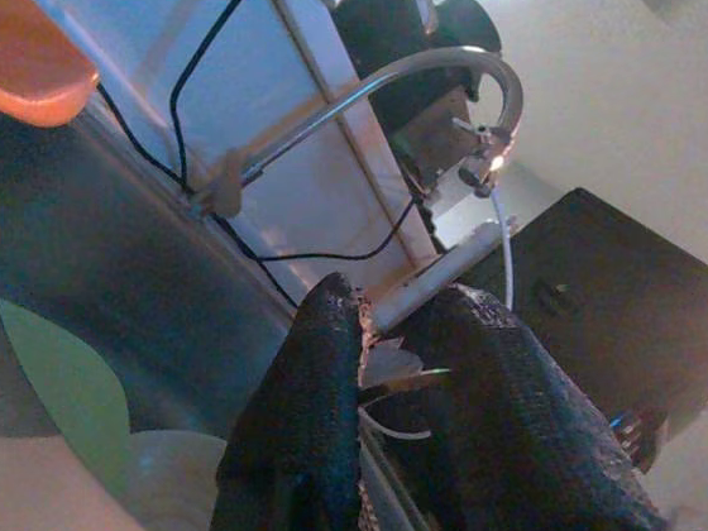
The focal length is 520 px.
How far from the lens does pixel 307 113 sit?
60.2cm

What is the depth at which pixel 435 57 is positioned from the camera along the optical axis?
1.674 ft

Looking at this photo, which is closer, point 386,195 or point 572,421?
point 572,421

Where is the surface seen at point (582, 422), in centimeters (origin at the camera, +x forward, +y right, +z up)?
(6.4, 2.9, -2.0)

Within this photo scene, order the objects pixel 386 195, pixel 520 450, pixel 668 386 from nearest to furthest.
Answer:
pixel 520 450 → pixel 668 386 → pixel 386 195

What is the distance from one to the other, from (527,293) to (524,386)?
0.65 m

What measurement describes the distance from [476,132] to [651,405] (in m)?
0.40

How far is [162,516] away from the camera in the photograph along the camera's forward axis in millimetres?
409

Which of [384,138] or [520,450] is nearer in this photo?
[520,450]

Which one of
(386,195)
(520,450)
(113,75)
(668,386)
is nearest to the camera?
(520,450)

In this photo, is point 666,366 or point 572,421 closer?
point 572,421

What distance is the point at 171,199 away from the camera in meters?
0.50

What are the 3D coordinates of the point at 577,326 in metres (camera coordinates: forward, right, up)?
(0.643, 0.283, -0.078)

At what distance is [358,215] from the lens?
0.75 m

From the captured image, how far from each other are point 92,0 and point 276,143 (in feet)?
0.68

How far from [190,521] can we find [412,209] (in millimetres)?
506

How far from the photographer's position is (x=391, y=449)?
2.148 feet

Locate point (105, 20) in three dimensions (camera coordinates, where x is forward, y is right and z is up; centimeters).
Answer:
(45.3, -22.4, 22.1)

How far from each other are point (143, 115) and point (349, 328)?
1.638 ft

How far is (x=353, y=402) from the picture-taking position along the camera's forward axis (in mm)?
71

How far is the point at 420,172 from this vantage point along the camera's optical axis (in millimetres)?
747

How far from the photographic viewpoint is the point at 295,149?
2.053 feet

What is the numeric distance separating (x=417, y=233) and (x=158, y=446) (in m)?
0.51
